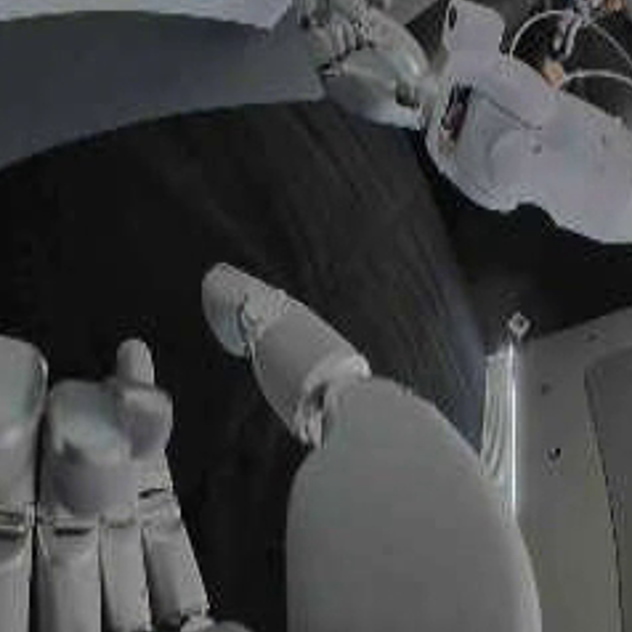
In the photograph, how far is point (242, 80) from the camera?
477 mm

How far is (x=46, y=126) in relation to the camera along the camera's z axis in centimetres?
23.5

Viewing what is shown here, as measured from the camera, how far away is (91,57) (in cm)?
21.9

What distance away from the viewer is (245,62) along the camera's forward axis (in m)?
0.431

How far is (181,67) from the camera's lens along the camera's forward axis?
0.337 meters
